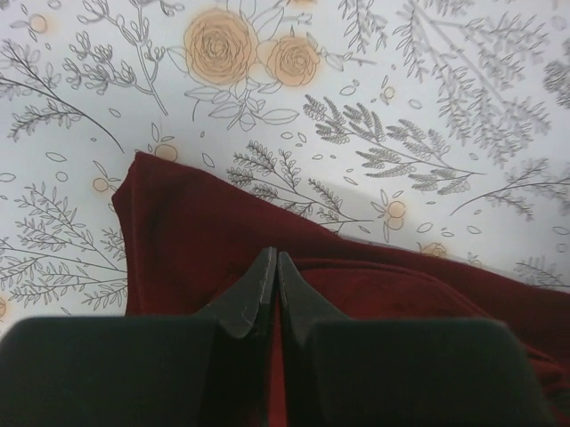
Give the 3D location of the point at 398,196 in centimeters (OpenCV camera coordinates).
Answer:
(7.1, -1.2, 20.7)

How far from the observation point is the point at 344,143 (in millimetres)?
200

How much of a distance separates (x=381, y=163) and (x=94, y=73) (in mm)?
168

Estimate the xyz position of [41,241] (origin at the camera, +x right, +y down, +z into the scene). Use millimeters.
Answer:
(-141, 15, 206)

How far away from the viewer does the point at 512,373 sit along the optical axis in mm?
31

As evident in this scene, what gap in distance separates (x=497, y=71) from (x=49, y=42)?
0.248 meters

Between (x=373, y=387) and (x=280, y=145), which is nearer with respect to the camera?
(x=373, y=387)

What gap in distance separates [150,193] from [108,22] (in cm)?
9.4

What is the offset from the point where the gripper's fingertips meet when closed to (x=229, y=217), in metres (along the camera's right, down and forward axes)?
(-0.026, -0.018, 0.049)

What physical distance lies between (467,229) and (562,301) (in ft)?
0.259

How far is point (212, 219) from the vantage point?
197 millimetres

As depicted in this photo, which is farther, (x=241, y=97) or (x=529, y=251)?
(x=529, y=251)

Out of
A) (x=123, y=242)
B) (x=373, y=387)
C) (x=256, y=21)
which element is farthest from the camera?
(x=123, y=242)

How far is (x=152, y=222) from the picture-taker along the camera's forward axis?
7.57 inches

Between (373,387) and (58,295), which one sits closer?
(373,387)

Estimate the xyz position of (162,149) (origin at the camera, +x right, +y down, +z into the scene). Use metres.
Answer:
(-0.065, -0.038, 0.198)

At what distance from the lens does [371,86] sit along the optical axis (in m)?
0.195

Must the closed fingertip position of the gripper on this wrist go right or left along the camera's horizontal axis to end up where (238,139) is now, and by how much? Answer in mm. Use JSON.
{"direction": "left", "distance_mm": 21}

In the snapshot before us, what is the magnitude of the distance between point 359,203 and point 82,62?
0.569 feet

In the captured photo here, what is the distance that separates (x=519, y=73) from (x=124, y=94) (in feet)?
0.731

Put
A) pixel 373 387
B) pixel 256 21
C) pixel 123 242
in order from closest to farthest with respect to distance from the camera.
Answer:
1. pixel 373 387
2. pixel 256 21
3. pixel 123 242

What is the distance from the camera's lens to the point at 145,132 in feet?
0.643

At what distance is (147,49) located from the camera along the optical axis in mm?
188

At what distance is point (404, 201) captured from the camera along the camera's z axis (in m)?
0.207

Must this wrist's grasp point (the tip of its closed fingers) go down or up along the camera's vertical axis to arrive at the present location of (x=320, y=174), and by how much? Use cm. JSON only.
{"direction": "up", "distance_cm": 4.2}

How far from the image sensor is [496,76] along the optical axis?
7.71 inches

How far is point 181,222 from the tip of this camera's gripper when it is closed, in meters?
0.072
